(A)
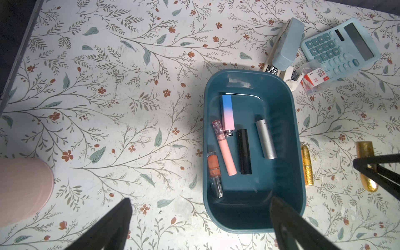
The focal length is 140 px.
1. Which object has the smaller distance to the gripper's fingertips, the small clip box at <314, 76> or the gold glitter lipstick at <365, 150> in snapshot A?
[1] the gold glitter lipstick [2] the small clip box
1
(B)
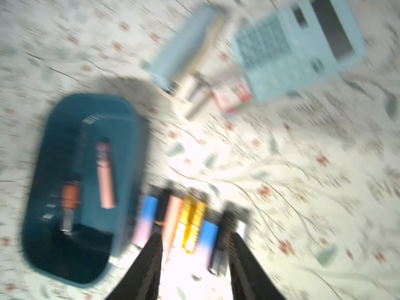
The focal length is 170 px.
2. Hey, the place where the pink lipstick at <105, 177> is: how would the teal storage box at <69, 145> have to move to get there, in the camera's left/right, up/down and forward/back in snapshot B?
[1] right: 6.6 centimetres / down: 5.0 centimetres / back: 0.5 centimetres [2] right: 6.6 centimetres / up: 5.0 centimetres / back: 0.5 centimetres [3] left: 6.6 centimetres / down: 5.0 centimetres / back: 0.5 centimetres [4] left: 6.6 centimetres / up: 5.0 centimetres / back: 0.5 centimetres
1
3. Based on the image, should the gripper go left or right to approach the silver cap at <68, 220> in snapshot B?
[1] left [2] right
1
